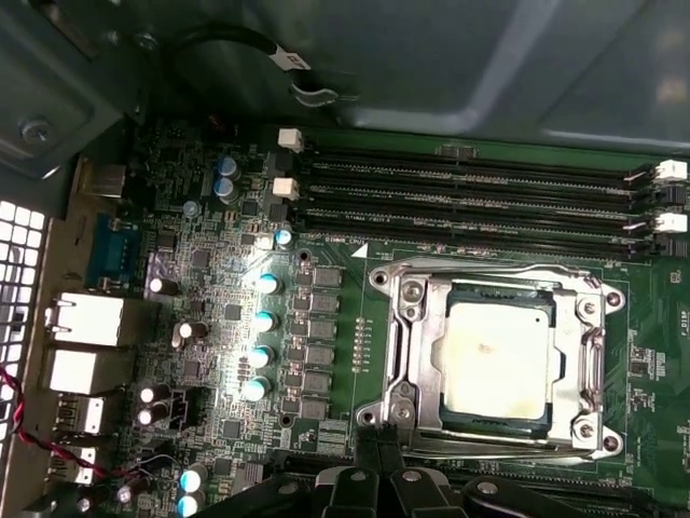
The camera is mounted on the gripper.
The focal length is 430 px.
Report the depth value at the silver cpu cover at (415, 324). 16.7 centimetres.
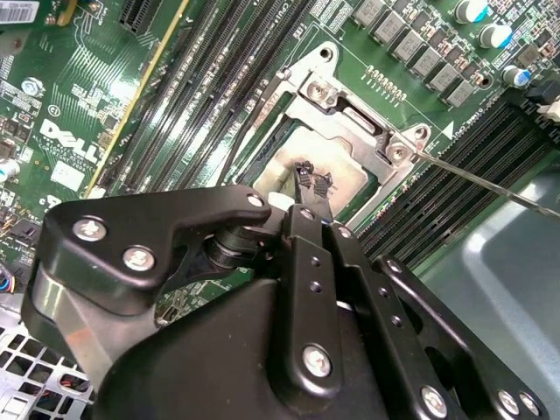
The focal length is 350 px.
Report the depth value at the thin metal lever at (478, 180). 12.2 centimetres.
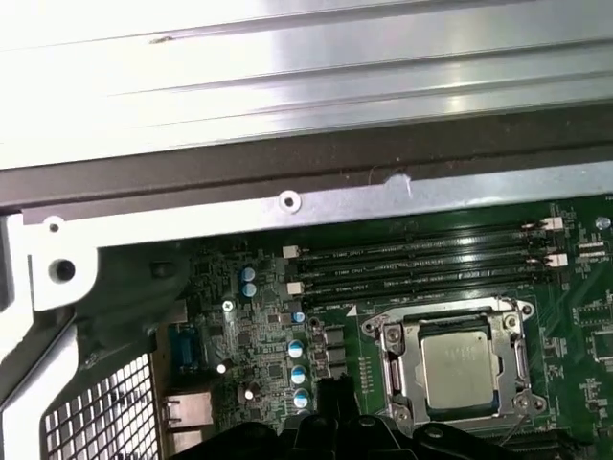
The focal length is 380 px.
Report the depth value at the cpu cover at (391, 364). 22.0 centimetres.
